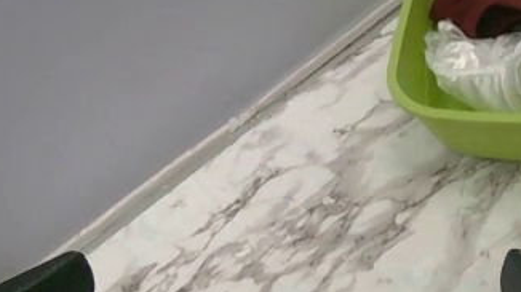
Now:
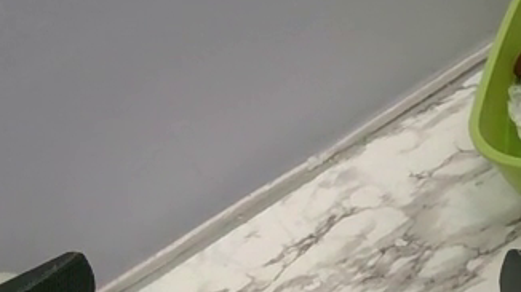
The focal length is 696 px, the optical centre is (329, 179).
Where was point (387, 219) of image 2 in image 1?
[313, 177]
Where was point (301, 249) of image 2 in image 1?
[228, 216]
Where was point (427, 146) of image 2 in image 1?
[348, 98]
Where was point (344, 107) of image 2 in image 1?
[261, 64]
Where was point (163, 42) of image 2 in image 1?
[61, 11]
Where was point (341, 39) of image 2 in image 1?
out of view
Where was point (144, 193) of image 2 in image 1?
[59, 172]
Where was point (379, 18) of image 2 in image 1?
out of view
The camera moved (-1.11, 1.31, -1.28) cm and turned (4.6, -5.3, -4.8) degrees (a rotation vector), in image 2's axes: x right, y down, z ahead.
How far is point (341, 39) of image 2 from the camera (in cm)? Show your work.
Same point in image 1: out of view, so can't triangulate
Depth ≈ 70.6 cm
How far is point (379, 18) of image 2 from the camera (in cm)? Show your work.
Same point in image 1: out of view, so can't triangulate
Depth ≈ 71.4 cm
